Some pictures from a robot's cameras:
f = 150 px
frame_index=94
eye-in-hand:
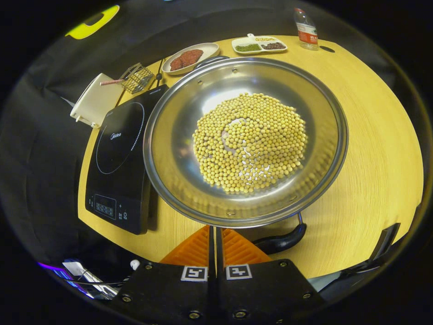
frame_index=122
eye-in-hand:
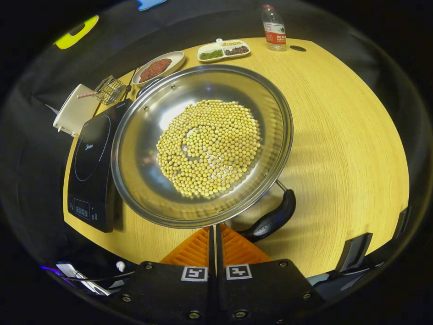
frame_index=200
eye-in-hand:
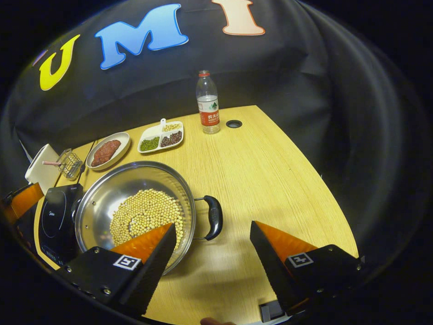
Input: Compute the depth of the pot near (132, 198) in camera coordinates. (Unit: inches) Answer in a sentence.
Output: From where the picture was taken, the pot near (132, 198) is about 11.0 inches away.
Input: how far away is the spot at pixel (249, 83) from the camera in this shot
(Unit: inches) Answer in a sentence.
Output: The range from the camera to the spot at pixel (249, 83) is 18.6 inches.
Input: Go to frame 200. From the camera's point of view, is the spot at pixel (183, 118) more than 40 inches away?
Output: No.
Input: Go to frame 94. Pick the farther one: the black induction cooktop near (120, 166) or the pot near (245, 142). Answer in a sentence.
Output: Seen from the camera, of the black induction cooktop near (120, 166) and the pot near (245, 142) the further one is the black induction cooktop.
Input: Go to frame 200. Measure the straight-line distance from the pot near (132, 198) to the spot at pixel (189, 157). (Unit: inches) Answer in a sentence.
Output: The real-world distance between the pot near (132, 198) and the spot at pixel (189, 157) is approximately 7.1 inches.
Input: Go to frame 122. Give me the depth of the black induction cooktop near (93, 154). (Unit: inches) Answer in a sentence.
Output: The black induction cooktop near (93, 154) sits 10.1 inches from the camera.
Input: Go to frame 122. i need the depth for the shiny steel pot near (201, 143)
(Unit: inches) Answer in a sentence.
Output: The distance from the camera to the shiny steel pot near (201, 143) is 8.3 inches.
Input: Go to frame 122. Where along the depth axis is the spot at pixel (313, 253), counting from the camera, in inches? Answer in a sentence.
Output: The spot at pixel (313, 253) has a depth from the camera of 5.5 inches.
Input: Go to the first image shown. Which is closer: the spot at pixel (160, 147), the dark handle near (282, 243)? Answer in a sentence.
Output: In the comparison between the spot at pixel (160, 147) and the dark handle near (282, 243), the closer to the camera is the dark handle near (282, 243).
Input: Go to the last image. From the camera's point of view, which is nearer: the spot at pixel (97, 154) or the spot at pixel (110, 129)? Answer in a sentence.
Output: Of the spot at pixel (97, 154) and the spot at pixel (110, 129), the lower depth value goes to the spot at pixel (97, 154).
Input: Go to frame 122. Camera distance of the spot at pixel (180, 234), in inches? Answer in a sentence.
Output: Along the camera's viewing axis, the spot at pixel (180, 234) is 8.1 inches out.
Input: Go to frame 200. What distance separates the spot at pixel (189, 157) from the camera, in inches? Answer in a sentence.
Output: The distance from the camera to the spot at pixel (189, 157) is 14.3 inches.
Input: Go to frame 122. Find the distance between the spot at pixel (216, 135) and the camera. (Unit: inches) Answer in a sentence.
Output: As far as I can tell, the spot at pixel (216, 135) is 8.2 inches from the camera.
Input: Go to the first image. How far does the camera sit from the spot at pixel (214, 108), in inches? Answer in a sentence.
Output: From the lens, the spot at pixel (214, 108) is about 8.9 inches away.
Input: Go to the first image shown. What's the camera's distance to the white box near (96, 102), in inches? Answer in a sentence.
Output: Seen from the camera, the white box near (96, 102) lies at a depth of 13.0 inches.
